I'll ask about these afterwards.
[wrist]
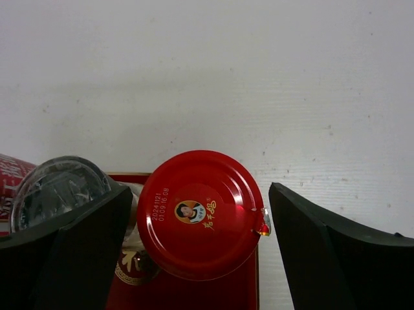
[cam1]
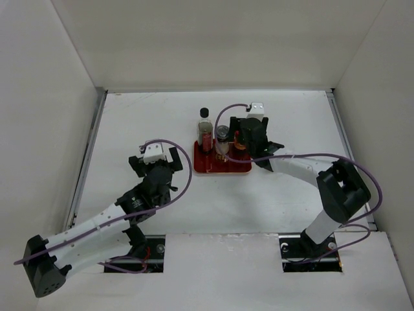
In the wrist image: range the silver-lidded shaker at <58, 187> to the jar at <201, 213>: 0.082 m
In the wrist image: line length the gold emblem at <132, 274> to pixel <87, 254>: 0.177 m
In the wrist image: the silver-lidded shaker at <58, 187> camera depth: 0.141 m
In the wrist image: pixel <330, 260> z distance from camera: 0.075 m
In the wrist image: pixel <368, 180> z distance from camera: 0.257 m
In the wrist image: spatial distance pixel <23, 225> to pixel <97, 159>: 0.160 m
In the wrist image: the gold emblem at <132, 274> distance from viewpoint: 0.251 m
